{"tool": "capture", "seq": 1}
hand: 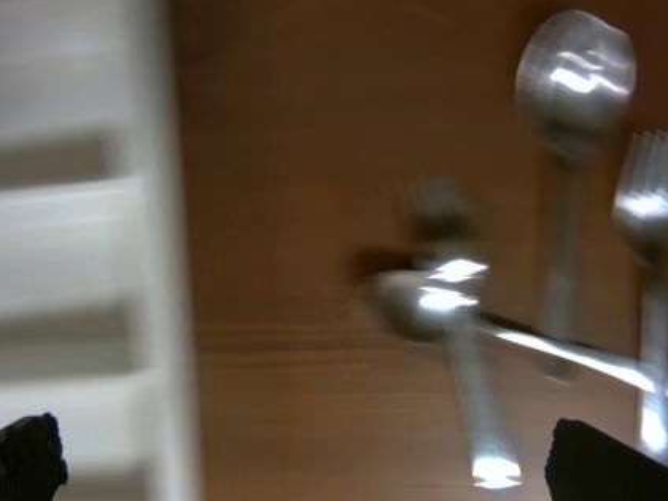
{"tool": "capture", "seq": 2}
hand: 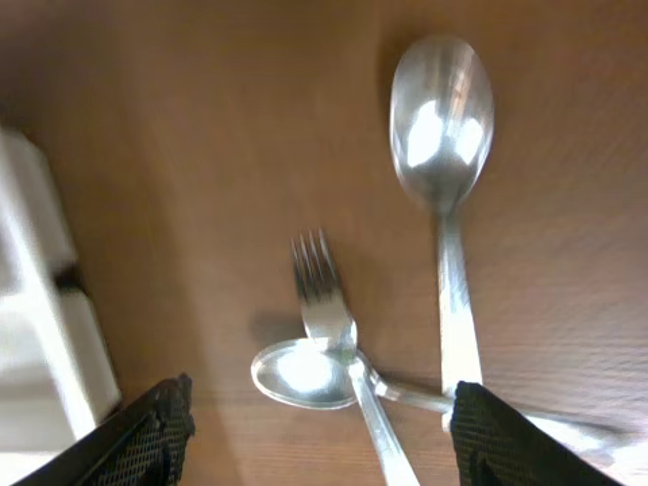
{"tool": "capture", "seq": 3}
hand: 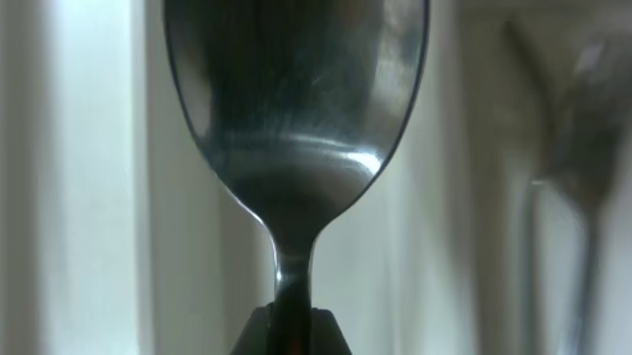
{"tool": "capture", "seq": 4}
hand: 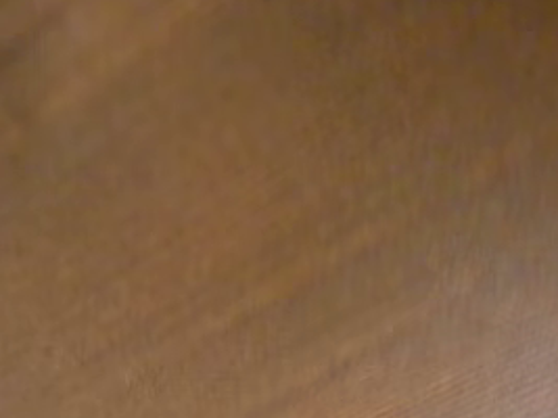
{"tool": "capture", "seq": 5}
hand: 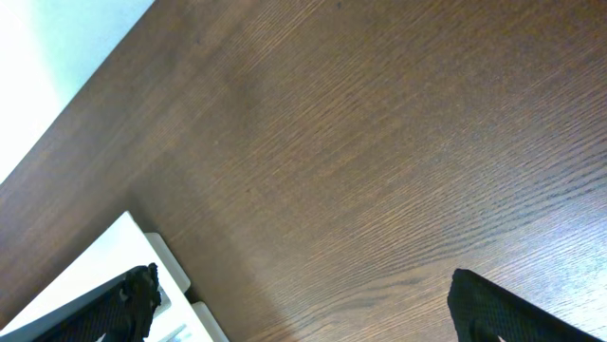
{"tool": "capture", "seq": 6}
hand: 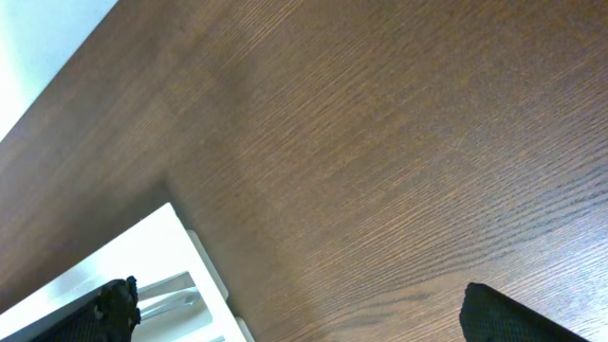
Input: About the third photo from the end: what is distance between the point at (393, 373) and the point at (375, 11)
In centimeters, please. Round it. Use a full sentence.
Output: Between the point at (393, 373) and the point at (375, 11), the distance is 17 centimeters.
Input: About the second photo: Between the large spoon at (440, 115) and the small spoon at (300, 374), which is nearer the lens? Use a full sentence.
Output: The small spoon at (300, 374) and the large spoon at (440, 115) differ in depth, and the closer of them is the large spoon.
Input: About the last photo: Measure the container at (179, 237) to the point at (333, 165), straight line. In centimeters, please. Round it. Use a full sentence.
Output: The distance from the container at (179, 237) to the point at (333, 165) is 15 centimeters.
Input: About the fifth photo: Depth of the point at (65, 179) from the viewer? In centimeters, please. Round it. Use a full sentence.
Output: From where the picture was taken, the point at (65, 179) is about 44 centimeters away.
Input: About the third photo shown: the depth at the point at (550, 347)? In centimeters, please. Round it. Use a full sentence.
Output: Looking through the camera, the point at (550, 347) is about 18 centimeters away.
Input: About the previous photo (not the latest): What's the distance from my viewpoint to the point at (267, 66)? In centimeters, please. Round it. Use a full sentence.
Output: The point at (267, 66) is at a depth of 32 centimeters.
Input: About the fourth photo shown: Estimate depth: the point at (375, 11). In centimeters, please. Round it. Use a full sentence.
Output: Measured from the camera, the point at (375, 11) is 34 centimeters away.
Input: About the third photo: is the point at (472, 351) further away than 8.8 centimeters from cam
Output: yep
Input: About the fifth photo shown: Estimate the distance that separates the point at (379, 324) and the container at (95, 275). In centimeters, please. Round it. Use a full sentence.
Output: The point at (379, 324) and the container at (95, 275) are 33 centimeters apart.
